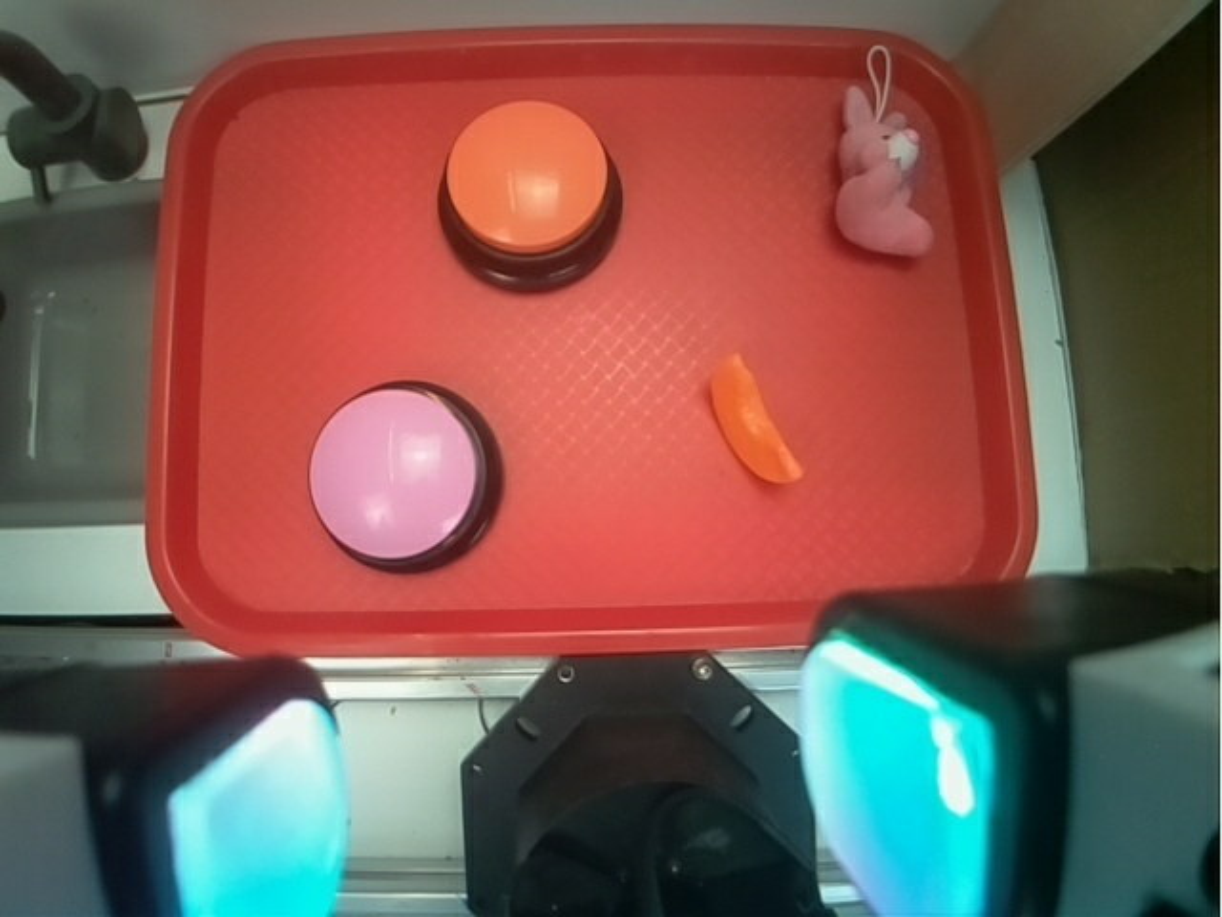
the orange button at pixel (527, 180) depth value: 27.2 centimetres
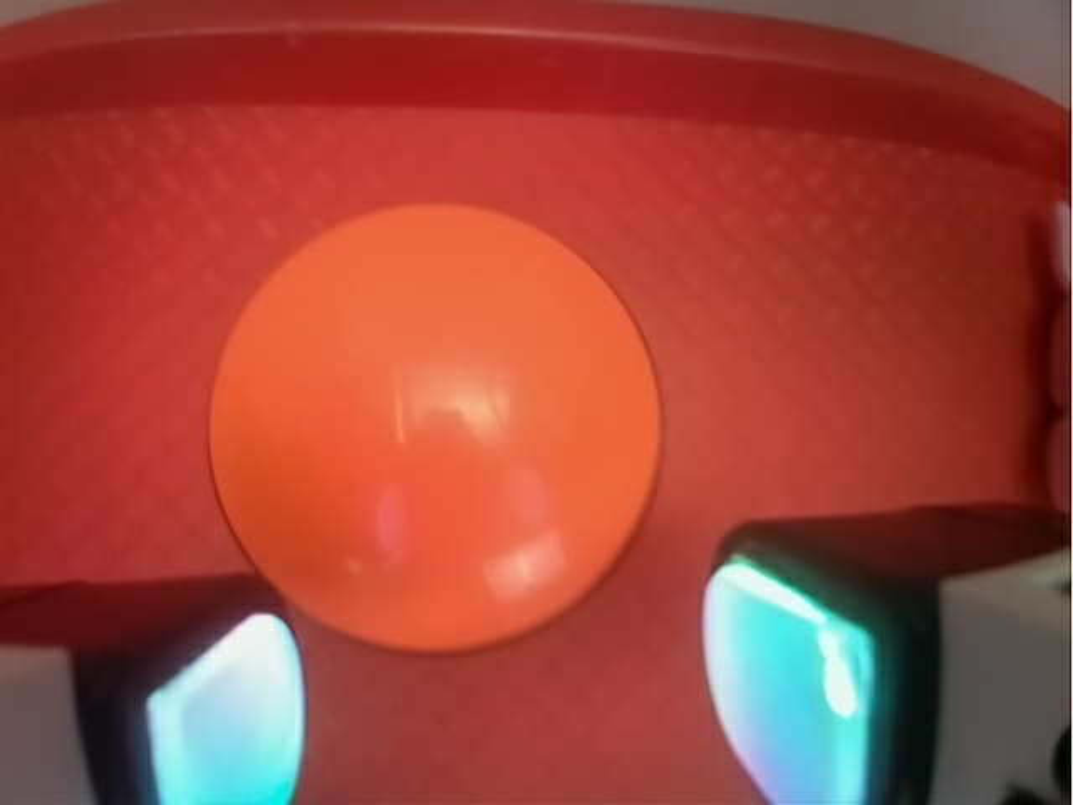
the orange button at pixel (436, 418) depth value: 8.5 centimetres
